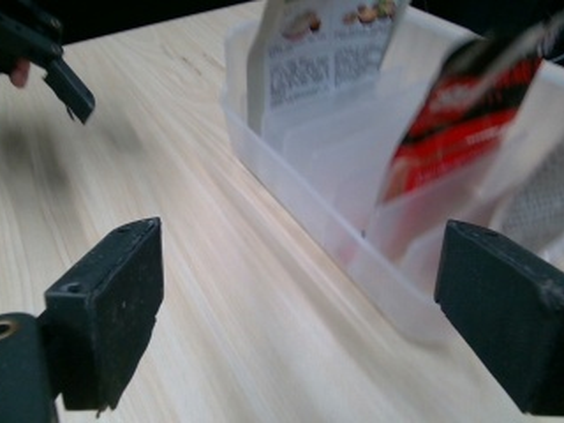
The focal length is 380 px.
I need to know if pixel (360,163) is closer than 11 centimetres to the camera.
Answer:
No.
Estimate how far from the lens pixel (429,376) is. (Unit: centimeters)
Answer:
19.9 centimetres.
Give me the depth of pixel (57,164). (Unit: centimeters)
Answer:
30.4 centimetres.
How far from pixel (275,64) is pixel (429,376)? (Unit: centimeters)
Answer:
20.0 centimetres.
